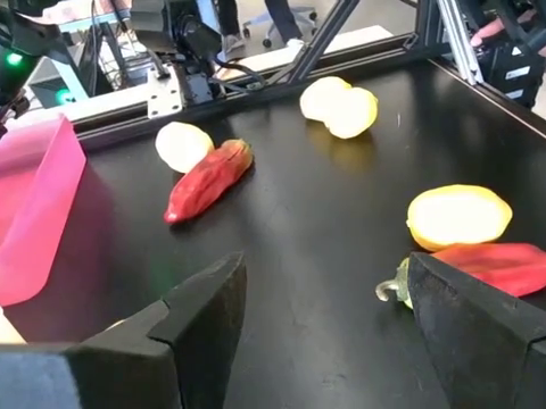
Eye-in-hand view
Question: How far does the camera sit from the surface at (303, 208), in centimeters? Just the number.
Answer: 37.6

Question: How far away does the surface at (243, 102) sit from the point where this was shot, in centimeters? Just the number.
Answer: 54.3

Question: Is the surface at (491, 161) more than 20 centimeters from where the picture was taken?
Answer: Yep

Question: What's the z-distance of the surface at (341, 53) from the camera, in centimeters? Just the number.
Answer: 58.2

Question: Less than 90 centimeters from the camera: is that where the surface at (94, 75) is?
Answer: Nope

